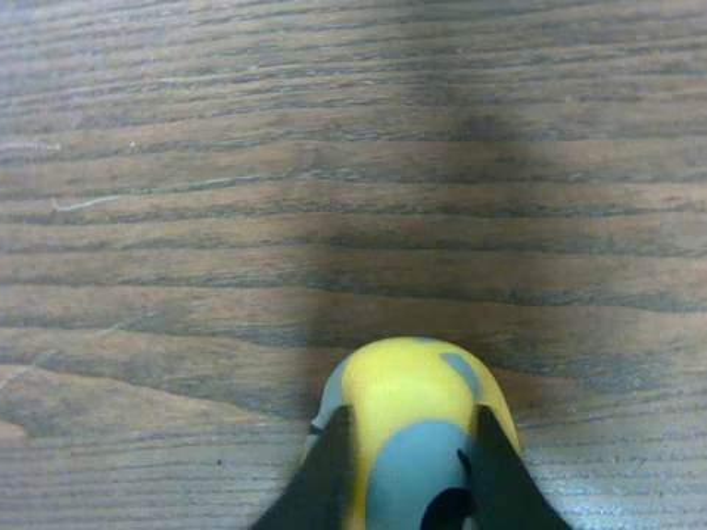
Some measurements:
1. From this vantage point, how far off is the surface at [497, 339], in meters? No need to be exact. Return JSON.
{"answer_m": 0.13}
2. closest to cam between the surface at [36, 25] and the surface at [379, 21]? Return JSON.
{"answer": "surface at [379, 21]"}
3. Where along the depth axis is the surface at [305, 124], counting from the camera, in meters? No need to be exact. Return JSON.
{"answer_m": 0.15}
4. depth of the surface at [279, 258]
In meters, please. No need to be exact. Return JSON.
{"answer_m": 0.15}
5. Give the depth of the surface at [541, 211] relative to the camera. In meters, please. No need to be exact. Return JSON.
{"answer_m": 0.13}
